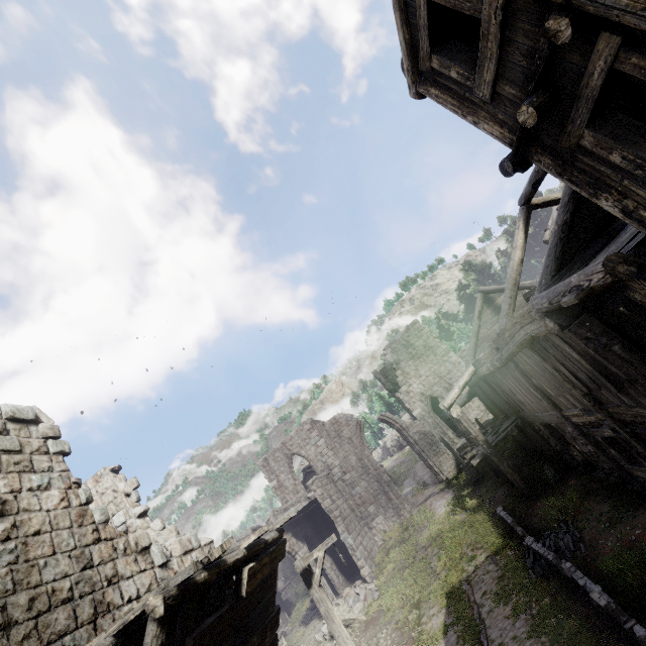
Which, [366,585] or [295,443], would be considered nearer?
[366,585]

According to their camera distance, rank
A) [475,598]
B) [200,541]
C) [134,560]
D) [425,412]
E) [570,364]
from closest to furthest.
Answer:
[134,560] → [570,364] → [200,541] → [475,598] → [425,412]

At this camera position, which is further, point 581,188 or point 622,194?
point 581,188

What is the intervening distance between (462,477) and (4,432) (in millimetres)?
22967

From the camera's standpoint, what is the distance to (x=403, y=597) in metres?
14.7

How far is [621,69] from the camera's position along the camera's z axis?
356 centimetres

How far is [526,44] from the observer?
14.0 feet

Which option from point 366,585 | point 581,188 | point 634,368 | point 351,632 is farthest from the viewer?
point 366,585

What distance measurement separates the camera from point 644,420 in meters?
6.76

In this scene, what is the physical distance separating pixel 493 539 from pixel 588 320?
11.1 metres

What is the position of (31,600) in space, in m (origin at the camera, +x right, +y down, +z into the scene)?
(-4.50, 4.28, 4.99)

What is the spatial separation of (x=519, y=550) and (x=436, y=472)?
14207 mm

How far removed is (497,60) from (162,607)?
29.5 feet

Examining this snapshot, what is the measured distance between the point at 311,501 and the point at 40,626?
1922cm

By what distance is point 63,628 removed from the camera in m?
5.08

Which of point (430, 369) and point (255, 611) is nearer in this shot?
point (255, 611)

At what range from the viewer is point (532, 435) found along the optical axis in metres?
15.6

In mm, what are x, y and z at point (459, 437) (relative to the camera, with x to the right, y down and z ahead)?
(11572, 9693, 27328)

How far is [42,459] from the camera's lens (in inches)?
266

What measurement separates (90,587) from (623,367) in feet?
34.8

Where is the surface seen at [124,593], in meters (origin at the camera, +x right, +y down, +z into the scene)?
(-3.86, 5.25, 6.29)

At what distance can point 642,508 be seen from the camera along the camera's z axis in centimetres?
896

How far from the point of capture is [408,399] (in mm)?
27156
